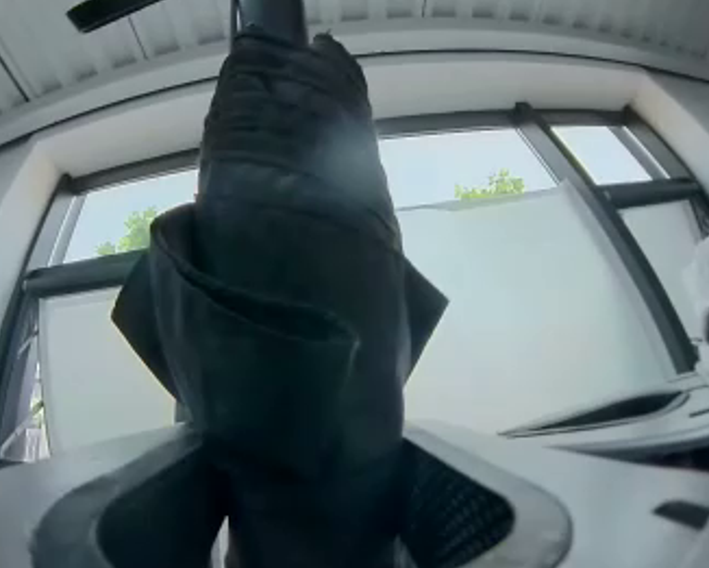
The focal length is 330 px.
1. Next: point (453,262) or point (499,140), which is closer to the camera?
Point (453,262)
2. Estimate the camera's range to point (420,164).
4.8 feet
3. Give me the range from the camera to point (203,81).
4.0 feet
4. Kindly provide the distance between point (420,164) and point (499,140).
1.6 feet
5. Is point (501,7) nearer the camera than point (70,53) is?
No
